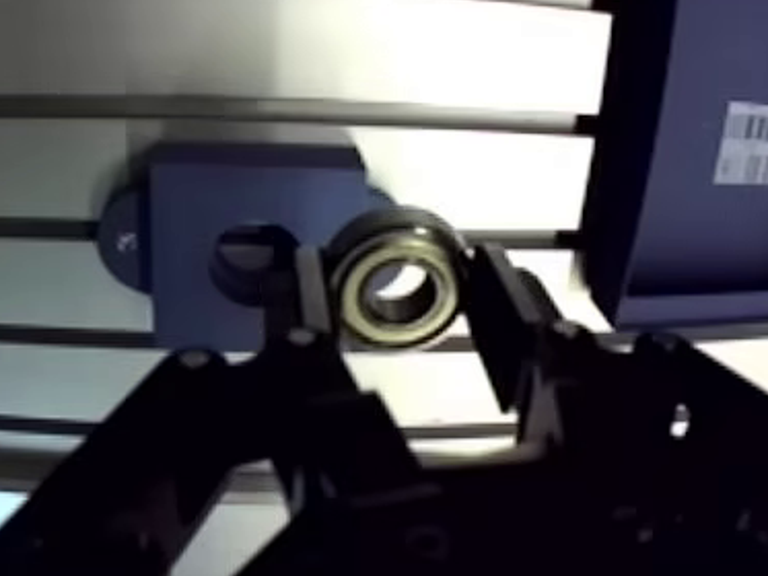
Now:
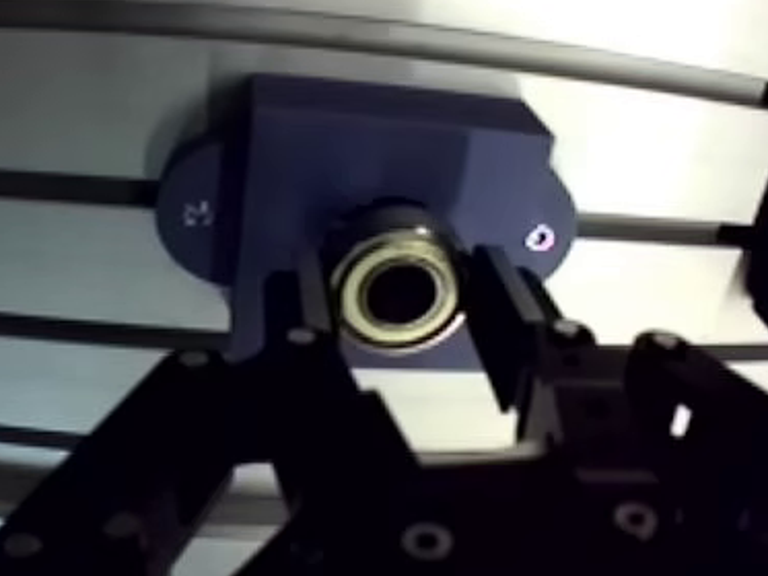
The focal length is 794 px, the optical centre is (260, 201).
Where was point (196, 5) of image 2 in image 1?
[120, 95]
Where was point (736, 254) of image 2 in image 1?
[569, 254]
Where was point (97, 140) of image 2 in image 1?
[55, 193]
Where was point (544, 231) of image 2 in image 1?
hidden
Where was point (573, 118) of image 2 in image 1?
[400, 156]
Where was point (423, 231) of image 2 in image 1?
moved
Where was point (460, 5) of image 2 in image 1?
[299, 81]
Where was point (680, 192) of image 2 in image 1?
[503, 207]
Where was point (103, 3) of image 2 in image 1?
[54, 97]
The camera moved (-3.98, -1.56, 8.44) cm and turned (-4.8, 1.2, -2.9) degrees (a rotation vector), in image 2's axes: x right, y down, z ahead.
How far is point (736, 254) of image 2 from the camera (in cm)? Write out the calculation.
In image 1: (569, 254)
Lens distortion: too large to triangulate
Depth by eye ≈ 23.3 cm
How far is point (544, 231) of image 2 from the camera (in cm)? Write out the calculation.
In image 1: hidden, so can't triangulate
Depth by eye ≈ 21.6 cm
